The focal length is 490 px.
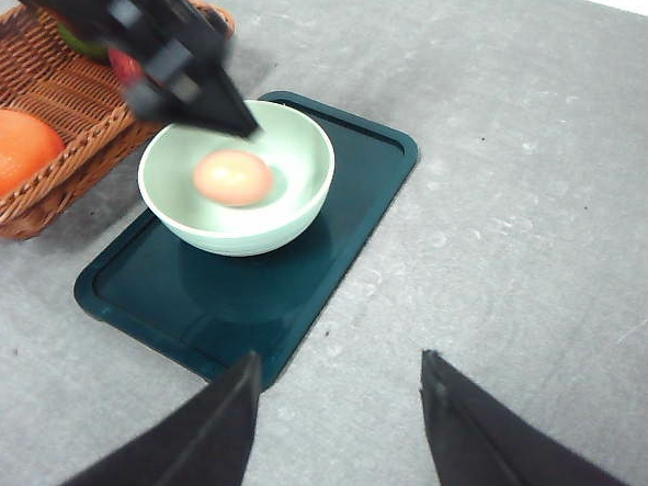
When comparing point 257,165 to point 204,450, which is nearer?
point 204,450

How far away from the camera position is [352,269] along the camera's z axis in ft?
1.213

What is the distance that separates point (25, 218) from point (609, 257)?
0.429 meters

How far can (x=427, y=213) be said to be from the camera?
15.76 inches

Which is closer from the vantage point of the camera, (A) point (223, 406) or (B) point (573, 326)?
(A) point (223, 406)

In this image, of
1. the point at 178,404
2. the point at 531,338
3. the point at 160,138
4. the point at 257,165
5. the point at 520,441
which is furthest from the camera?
the point at 257,165

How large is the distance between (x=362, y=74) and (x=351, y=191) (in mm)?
163

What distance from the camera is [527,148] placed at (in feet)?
1.452

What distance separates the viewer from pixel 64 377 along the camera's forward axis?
324 mm

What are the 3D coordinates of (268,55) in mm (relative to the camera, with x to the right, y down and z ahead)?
(-59, -198, 529)

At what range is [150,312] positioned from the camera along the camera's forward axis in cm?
34.8

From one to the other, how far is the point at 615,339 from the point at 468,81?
288 mm

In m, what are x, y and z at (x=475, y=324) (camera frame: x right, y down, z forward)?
(0.105, 0.057, 0.342)

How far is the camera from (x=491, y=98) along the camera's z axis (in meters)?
0.484

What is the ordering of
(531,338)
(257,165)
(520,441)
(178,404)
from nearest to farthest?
1. (520,441)
2. (178,404)
3. (531,338)
4. (257,165)

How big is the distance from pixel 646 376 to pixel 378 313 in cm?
17.8

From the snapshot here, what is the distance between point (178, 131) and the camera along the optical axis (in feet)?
1.214

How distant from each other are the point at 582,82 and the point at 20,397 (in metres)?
0.550

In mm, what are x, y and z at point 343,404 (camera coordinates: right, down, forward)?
(12, 101, 311)

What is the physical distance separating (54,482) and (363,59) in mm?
450

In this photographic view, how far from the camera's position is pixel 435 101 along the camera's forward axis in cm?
48.2

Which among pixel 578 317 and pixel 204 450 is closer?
pixel 204 450

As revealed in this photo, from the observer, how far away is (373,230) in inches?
15.36
